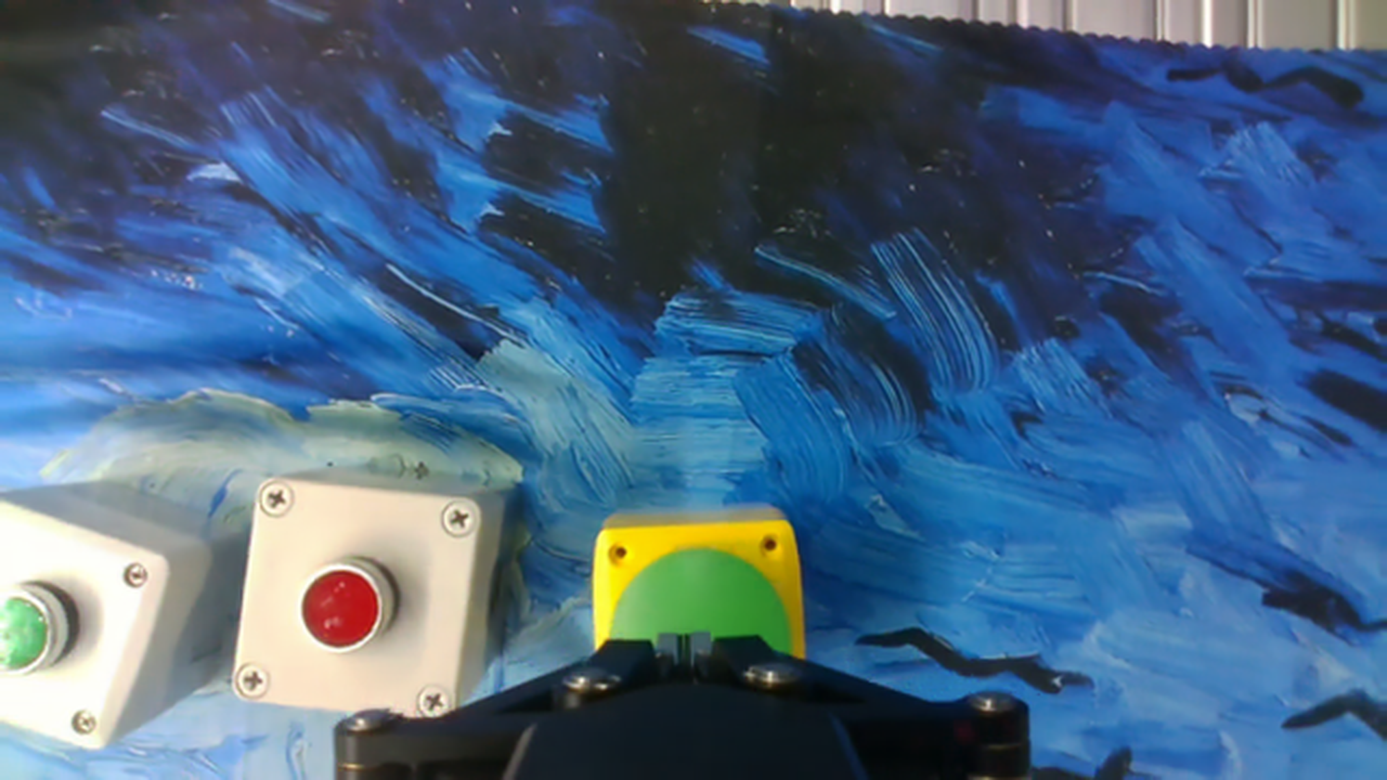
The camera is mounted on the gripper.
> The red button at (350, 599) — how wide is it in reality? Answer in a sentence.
The red button at (350, 599) measures 1.1 in across.
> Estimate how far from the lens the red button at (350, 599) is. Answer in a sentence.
The camera sees the red button at (350, 599) at a depth of 12.1 in.
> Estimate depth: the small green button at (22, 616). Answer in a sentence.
Relative to the camera, the small green button at (22, 616) sits at a depth of 12.5 in.
